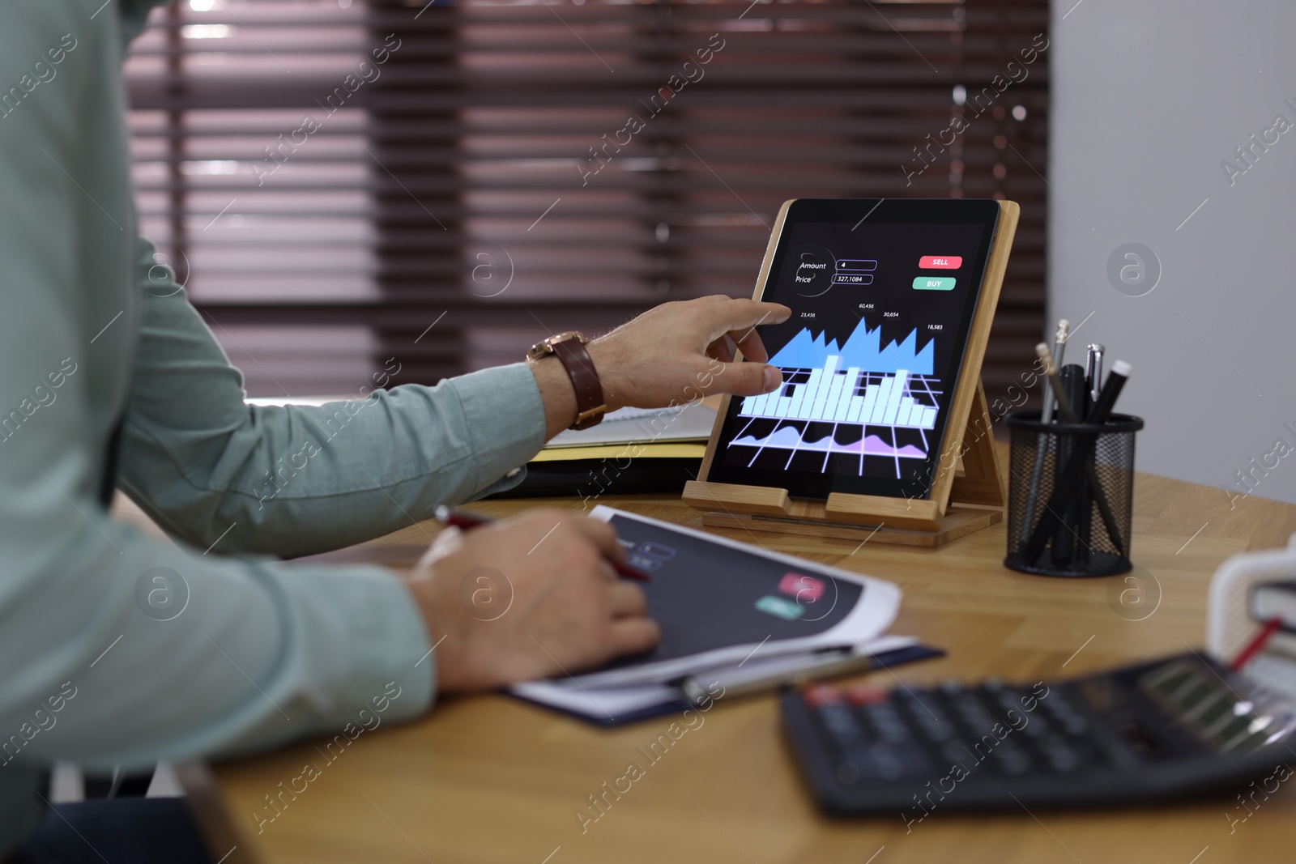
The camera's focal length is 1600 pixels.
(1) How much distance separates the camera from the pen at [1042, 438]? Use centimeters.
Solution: 95.9 centimeters
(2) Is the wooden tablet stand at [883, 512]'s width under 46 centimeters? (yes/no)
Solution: yes
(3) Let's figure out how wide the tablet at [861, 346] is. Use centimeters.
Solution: 15.0 centimeters
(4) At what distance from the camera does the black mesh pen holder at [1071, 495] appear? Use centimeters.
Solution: 94.8 centimeters
